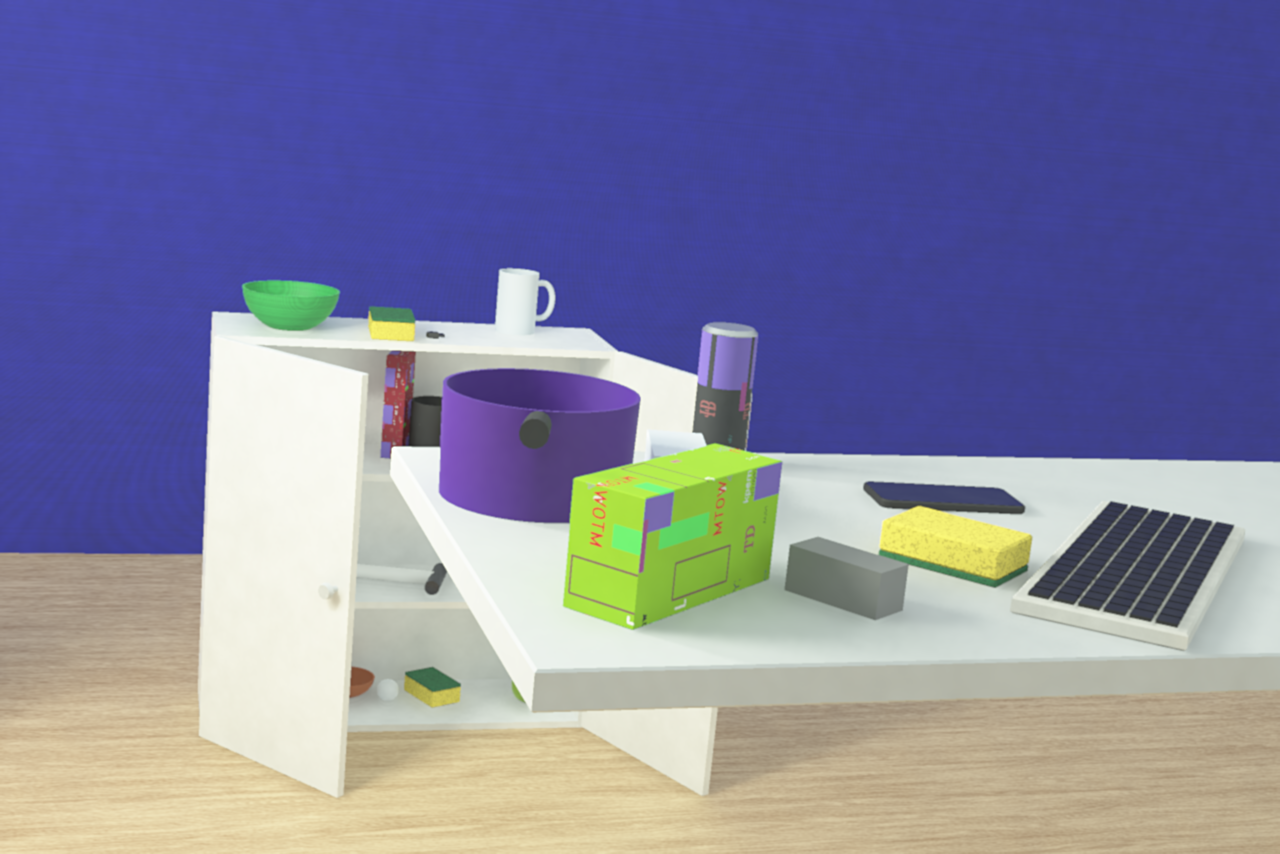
Prompt: How far is the sponge at pixel (956, 546) from where the picture was taken?
Response: Depth: 1.40 meters.

Prompt: Say the depth of the block at pixel (846, 577).
Response: Maybe 1.29 meters.

Prompt: Farther one, the phone at pixel (943, 497) or the box at pixel (670, 533)?
Response: That would be the phone.

Prompt: how far between the sponge at pixel (956, 546) and the box at pixel (670, 533)
Response: My estimate is 0.29 meters.

Prompt: Camera distance of the spot at (541, 422)?
Response: Its depth is about 1.25 meters.

